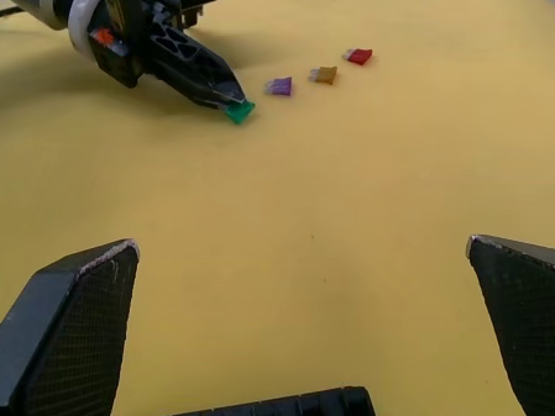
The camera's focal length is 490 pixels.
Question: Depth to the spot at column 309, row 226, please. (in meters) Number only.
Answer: 0.24

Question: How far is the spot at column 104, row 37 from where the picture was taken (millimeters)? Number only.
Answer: 298

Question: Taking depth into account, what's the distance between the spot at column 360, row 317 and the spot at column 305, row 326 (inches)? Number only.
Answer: 1

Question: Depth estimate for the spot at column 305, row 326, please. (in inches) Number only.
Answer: 8

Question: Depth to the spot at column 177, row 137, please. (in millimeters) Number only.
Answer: 294

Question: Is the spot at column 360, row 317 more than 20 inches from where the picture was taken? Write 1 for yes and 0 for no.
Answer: 0

